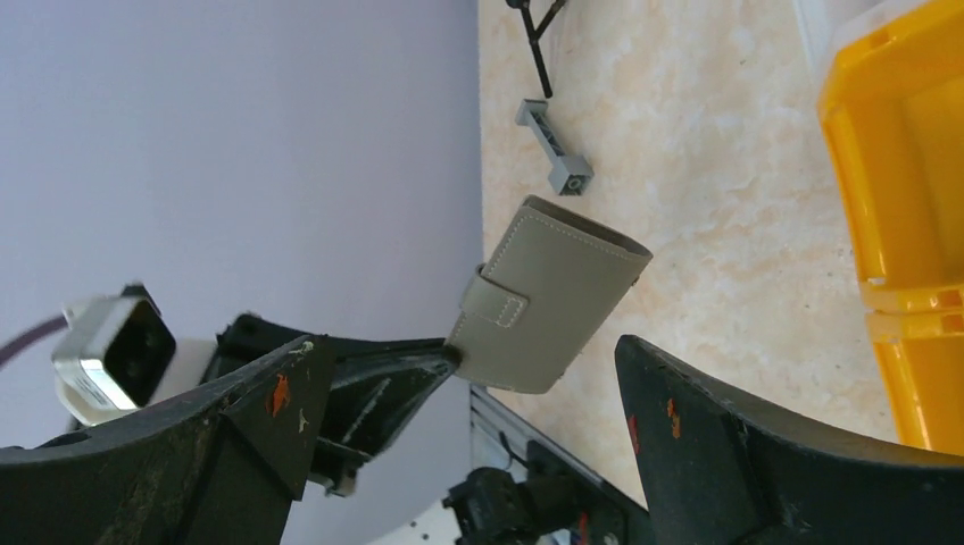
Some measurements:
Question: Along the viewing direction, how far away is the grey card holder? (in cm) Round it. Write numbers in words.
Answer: twenty-three centimetres

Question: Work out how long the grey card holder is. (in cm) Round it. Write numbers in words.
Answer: ten centimetres

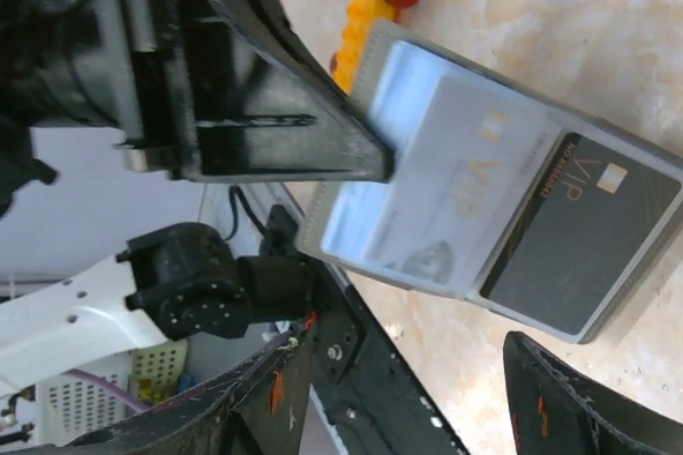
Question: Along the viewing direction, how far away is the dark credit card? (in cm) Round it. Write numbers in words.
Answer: twenty-one centimetres

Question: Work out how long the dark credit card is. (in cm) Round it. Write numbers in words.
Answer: eight centimetres

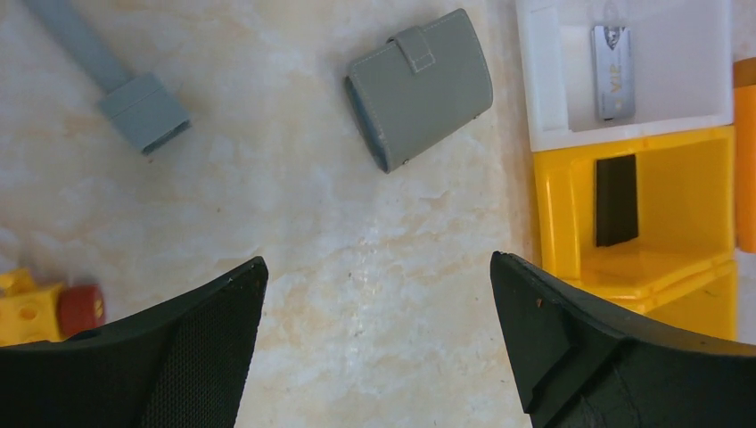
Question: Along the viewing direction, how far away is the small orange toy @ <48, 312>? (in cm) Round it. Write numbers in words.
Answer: eighteen centimetres

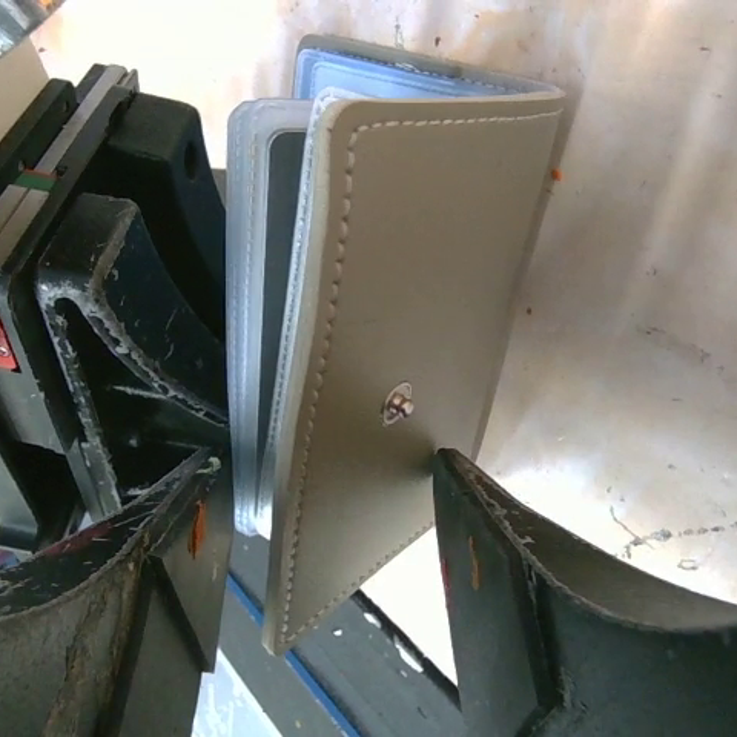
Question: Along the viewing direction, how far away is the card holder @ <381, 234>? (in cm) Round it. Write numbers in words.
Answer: eleven centimetres

